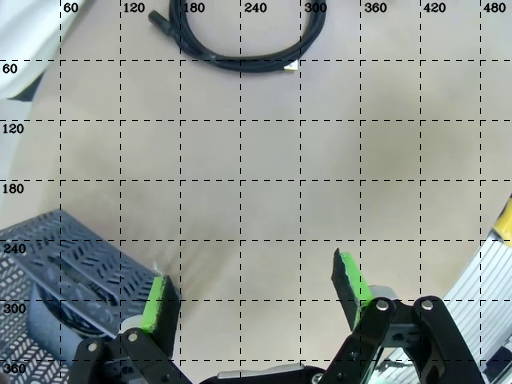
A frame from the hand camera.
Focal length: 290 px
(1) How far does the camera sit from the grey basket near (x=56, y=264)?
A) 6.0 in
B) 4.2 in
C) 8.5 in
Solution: C
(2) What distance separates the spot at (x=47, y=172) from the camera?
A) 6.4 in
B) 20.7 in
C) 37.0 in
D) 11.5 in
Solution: D
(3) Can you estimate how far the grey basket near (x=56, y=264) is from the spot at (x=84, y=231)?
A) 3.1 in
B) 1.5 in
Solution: A
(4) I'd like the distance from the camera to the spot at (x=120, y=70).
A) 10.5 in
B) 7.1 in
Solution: A
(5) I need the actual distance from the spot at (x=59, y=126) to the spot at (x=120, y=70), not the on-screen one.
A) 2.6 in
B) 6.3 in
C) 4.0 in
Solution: C
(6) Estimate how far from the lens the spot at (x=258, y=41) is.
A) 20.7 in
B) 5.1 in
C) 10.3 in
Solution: C
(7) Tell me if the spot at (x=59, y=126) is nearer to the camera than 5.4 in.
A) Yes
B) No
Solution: B
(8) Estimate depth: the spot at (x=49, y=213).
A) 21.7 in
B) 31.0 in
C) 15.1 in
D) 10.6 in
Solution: D
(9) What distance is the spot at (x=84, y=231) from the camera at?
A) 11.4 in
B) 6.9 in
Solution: A
